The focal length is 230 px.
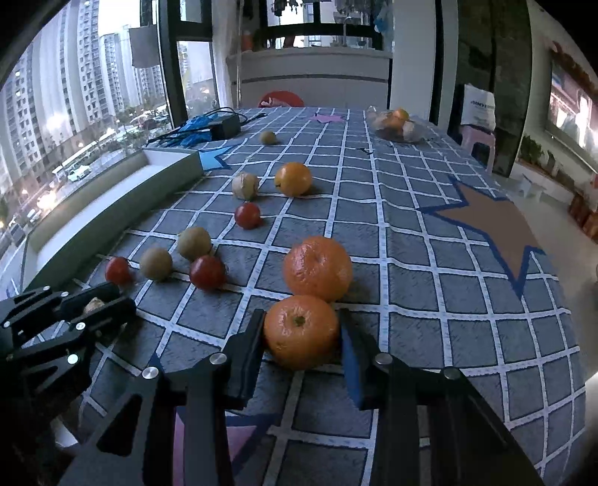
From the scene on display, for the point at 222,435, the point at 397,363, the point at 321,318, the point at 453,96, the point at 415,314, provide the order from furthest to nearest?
1. the point at 453,96
2. the point at 415,314
3. the point at 321,318
4. the point at 397,363
5. the point at 222,435

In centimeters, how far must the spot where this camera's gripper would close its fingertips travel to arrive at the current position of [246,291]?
4.2

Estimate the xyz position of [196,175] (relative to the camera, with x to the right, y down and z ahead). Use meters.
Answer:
(-0.138, -0.105, 0.269)

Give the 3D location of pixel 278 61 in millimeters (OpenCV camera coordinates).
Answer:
(-158, -1327, 1156)

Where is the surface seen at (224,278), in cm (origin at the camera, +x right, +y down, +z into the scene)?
(-5.2, 1.5, 15.0)

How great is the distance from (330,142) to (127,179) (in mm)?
357

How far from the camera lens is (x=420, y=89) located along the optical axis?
1045 mm

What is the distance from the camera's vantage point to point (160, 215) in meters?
0.213

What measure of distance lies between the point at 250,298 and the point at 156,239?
121 mm

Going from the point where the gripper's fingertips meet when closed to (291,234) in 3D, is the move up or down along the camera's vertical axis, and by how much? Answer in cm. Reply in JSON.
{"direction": "up", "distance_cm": 5.3}

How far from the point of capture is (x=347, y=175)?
0.252 metres

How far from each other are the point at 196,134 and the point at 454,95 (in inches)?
65.20

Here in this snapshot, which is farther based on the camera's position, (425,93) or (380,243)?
(425,93)

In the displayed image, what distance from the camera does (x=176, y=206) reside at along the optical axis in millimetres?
223

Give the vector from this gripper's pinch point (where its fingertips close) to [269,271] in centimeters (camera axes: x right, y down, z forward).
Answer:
(-2.3, -2.6, 2.7)

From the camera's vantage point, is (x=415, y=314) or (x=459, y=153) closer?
(x=415, y=314)

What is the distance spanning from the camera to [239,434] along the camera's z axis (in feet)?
0.272

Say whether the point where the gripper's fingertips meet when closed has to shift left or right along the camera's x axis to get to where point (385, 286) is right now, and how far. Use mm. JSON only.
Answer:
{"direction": "right", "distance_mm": 53}

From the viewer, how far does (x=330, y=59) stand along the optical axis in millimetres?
1105

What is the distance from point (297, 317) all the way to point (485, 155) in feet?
6.178

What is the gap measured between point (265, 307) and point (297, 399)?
58 mm

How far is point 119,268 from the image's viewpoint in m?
0.142

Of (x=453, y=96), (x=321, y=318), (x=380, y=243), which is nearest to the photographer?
(x=321, y=318)

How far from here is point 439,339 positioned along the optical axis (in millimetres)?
113

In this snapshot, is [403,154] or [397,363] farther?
[403,154]

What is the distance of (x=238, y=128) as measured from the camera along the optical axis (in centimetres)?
42.4

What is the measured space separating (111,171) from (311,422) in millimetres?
468
